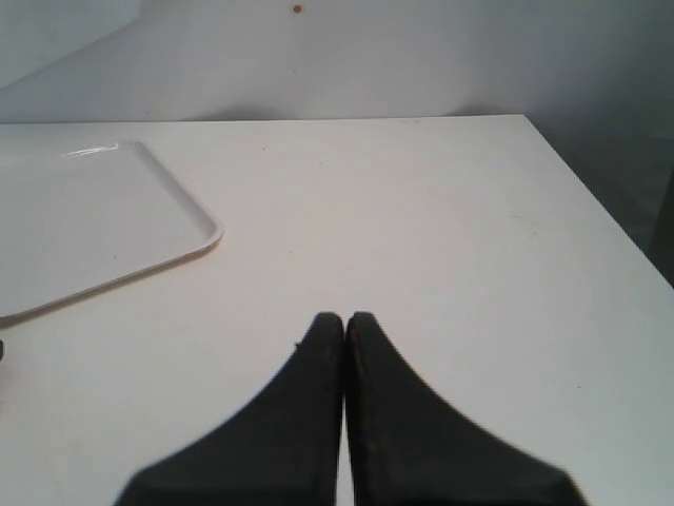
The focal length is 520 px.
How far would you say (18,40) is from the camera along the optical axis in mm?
622

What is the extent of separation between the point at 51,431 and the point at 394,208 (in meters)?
0.33

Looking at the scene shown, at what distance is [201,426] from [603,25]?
2.113 feet

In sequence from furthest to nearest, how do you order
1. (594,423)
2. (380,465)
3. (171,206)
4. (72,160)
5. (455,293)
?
(72,160), (171,206), (455,293), (594,423), (380,465)

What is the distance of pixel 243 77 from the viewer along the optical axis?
0.67m

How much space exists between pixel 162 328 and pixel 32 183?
285 millimetres

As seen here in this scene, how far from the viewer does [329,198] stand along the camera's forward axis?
1.707 feet

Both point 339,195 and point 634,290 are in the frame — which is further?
point 339,195

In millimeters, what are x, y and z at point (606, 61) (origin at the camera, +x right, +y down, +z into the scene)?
(343, -217, 668)

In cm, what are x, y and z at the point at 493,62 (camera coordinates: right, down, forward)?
(20.2, -21.8, 67.2)

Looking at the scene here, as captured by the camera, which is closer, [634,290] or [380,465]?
[380,465]

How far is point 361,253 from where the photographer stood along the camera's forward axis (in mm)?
442

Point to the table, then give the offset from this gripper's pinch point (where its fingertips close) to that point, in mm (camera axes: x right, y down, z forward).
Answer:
(441,222), offset (97, -42, 364)

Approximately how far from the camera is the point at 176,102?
68.2cm

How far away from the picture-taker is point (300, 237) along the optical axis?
0.46m

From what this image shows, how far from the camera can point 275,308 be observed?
38.5 cm

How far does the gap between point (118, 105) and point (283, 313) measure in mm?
447

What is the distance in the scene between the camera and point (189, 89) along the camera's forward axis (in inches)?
26.45
